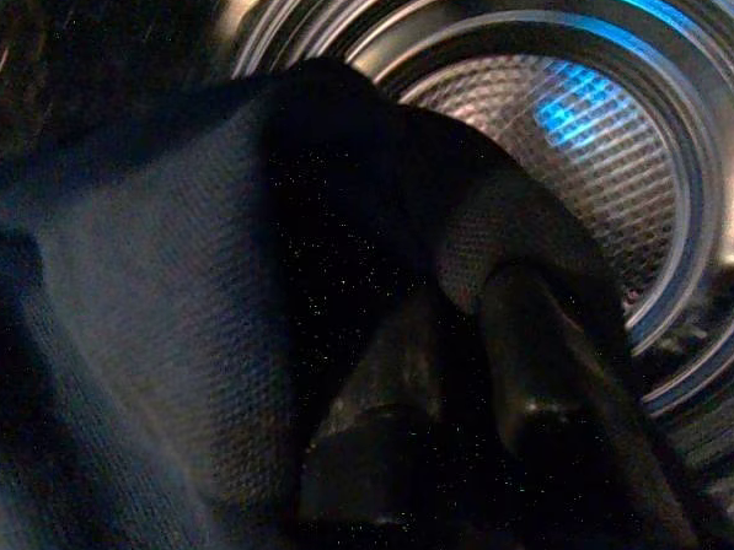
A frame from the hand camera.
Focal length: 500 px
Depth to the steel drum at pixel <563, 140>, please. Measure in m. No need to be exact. 0.47 m
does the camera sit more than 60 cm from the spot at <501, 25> no
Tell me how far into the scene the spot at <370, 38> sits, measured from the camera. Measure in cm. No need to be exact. 49 cm
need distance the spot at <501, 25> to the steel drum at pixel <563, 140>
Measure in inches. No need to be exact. 5 in
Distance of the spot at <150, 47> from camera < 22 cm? no
